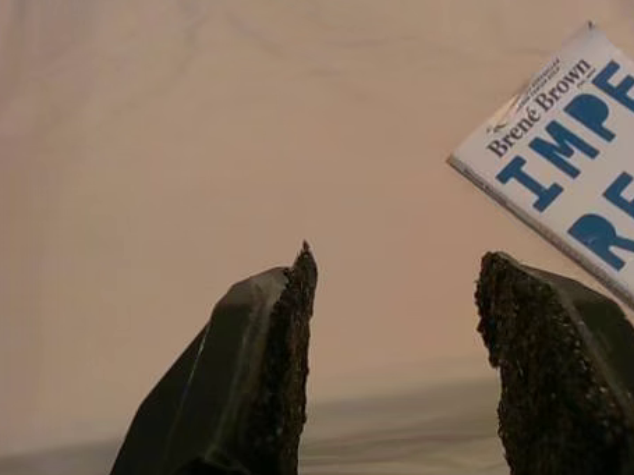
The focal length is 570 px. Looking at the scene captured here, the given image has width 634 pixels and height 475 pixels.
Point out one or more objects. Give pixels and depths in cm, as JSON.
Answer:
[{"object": "book", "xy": [633, 204], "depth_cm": 37.4}]

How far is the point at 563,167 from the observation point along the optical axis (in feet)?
1.293

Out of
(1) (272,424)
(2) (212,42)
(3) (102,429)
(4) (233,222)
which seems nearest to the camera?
(1) (272,424)

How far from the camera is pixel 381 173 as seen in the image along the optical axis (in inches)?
16.39

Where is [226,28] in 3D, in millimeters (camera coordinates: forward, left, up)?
(493, 79, 182)

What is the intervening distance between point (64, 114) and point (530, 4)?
15.94 inches

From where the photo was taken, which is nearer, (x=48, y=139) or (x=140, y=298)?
(x=140, y=298)

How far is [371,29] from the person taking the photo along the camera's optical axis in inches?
18.95

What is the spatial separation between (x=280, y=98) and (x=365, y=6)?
0.125m

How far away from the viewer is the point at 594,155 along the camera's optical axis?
39.3 centimetres

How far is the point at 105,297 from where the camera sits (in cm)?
38.7

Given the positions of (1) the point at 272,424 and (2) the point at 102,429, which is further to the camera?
(2) the point at 102,429

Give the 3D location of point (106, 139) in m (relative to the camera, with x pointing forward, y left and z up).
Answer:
(0.445, 0.164, 0.076)

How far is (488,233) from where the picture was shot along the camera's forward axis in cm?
38.9

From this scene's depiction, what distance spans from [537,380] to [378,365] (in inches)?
11.19

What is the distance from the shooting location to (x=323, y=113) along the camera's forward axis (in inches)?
17.47

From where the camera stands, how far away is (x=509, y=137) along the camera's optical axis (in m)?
0.411

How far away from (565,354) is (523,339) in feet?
0.053
